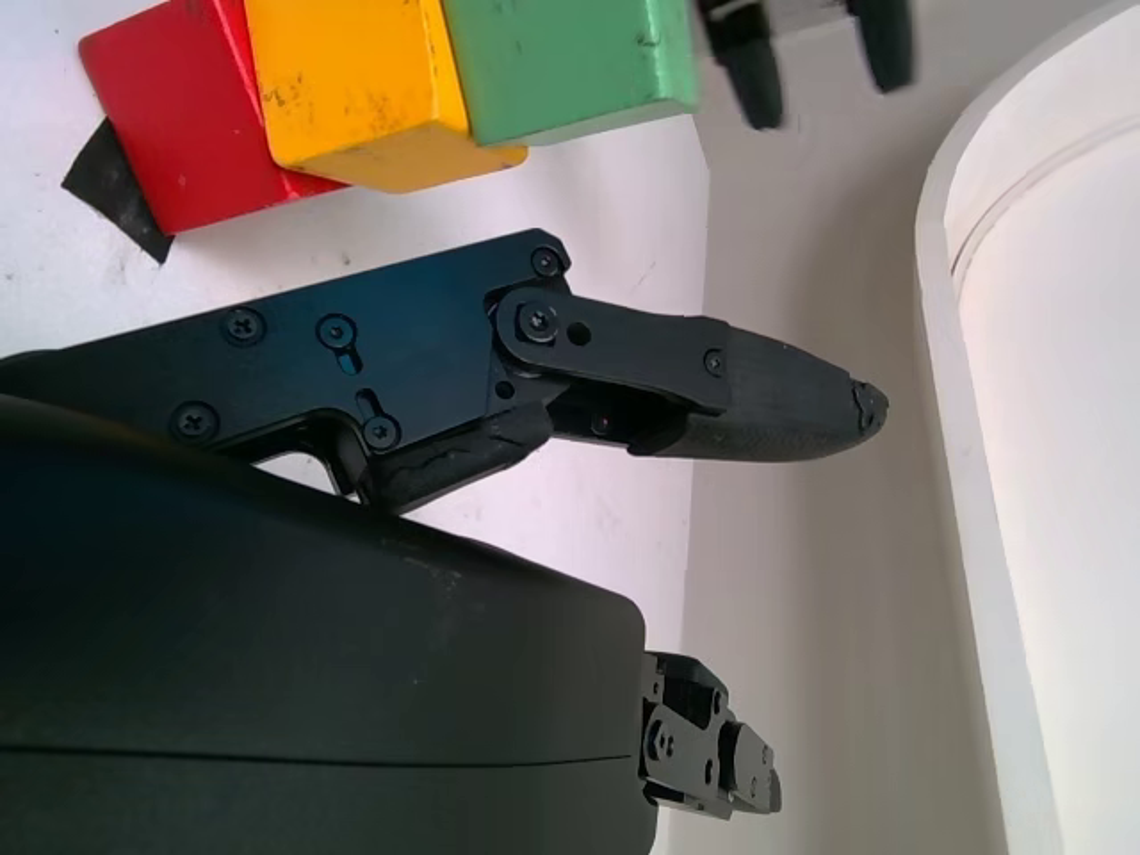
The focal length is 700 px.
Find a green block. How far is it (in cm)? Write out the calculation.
Pixel: (553, 70)
Opposite edges: (460, 73), (695, 73)
Size in the image = 695 - 460 = 235 px
Physical size ≈ 5.6 cm
Distance = focal length * physical size / size in the image = 700 * 5.6 / 235 = 16.7 cm
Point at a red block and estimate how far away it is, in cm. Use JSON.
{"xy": [171, 66], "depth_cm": 17.2}
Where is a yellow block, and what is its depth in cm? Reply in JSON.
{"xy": [358, 79], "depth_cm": 15.9}
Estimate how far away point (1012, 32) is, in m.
1.13
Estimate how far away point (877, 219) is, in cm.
104.8
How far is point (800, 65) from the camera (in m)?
1.32
